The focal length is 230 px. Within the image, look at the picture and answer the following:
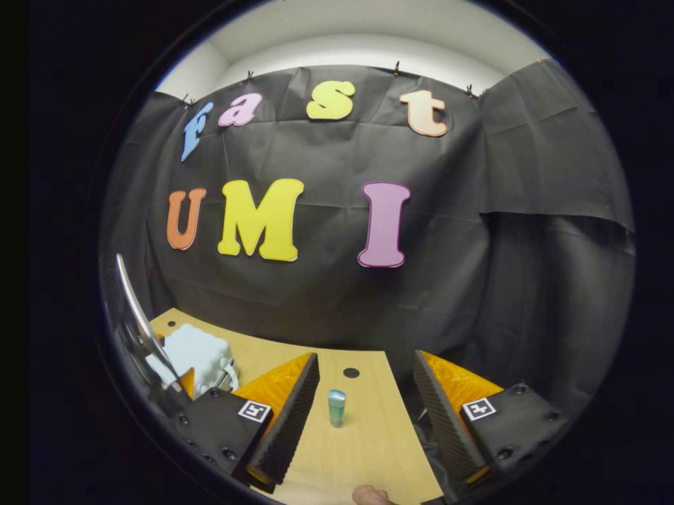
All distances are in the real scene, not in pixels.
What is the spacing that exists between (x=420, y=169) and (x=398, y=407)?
902 mm

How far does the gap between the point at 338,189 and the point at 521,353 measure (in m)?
0.955

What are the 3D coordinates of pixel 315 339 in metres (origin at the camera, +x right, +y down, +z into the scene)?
(-0.091, 0.382, 0.840)

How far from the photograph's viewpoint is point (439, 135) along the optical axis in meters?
0.765

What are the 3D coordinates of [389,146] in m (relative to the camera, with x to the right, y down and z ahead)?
(0.179, -0.453, 0.757)

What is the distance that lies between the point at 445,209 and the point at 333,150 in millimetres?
481

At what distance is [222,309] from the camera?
0.876m

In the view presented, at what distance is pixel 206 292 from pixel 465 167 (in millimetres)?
1233

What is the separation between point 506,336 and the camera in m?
0.646

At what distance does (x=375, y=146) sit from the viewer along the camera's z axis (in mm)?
759

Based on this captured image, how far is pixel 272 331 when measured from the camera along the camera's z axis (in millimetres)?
850

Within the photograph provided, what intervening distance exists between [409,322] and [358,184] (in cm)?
60.7

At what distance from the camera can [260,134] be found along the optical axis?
78.1 centimetres

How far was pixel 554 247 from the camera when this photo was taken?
0.504m

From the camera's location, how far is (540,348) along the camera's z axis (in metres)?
0.486

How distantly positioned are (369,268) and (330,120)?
659mm

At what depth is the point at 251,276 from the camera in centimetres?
81.8

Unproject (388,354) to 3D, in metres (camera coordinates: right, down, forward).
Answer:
(0.201, 0.462, 0.824)
